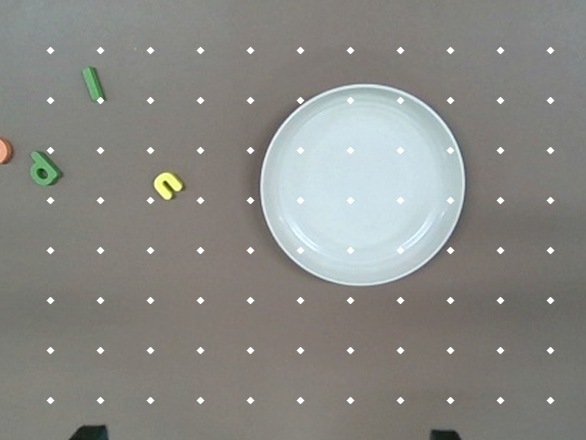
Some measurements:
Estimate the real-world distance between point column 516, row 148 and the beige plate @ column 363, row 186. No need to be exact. approx. 16 cm
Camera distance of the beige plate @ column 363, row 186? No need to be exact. approx. 55 cm
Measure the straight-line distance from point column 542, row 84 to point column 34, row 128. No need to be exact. approx. 50 cm
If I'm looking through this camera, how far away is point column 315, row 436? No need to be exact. approx. 62 cm
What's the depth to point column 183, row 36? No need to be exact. approx. 53 cm
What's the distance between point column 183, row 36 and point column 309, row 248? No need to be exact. approx. 24 cm
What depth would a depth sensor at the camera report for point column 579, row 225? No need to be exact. approx. 55 cm
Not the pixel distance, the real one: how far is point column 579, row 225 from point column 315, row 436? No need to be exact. approx. 37 cm
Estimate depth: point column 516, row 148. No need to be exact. approx. 53 cm
